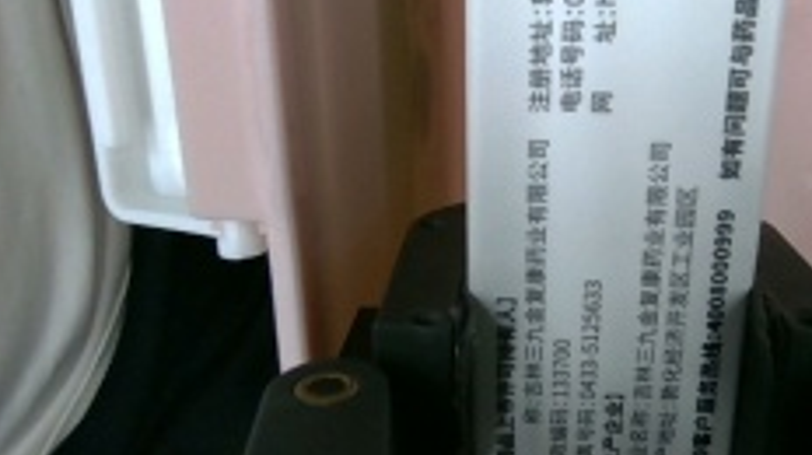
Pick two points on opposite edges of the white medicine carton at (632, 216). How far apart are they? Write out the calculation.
Real size ≈ 3.1 cm
Opposite edges: (467, 216), (761, 216)
Apparent size = 761 - 467 = 294 px
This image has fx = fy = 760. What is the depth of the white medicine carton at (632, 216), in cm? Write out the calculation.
Distance = focal length · real size / apparent size = 760 · 3.1 / 294 = 8.0 cm
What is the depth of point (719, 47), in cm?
7.6
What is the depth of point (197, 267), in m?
0.27
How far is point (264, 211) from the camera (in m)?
0.08
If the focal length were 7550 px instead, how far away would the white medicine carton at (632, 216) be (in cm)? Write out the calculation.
Distance = focal length · real size / apparent size = 7550 · 3.1 / 294 = 79.6 cm
